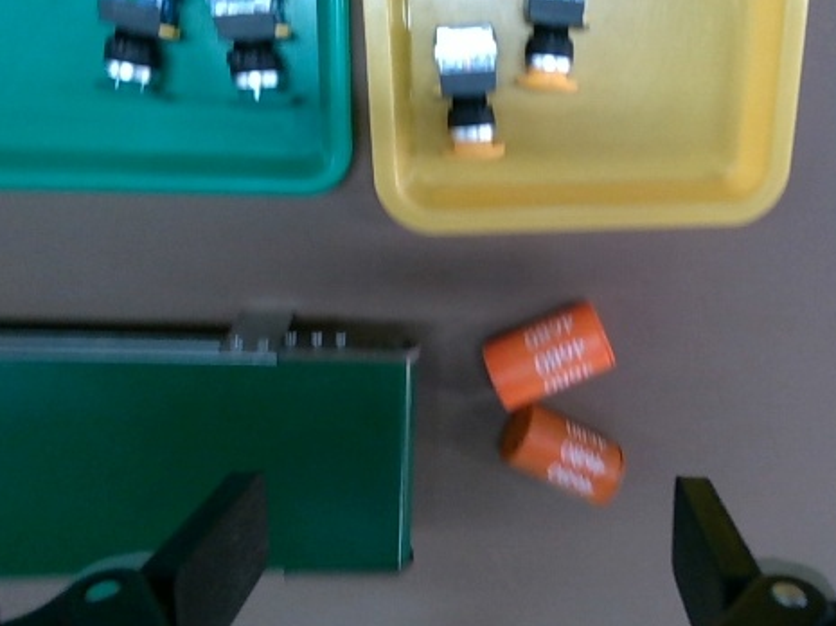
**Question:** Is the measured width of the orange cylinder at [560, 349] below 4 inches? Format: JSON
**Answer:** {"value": true}

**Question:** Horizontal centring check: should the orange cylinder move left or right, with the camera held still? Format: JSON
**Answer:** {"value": "left"}

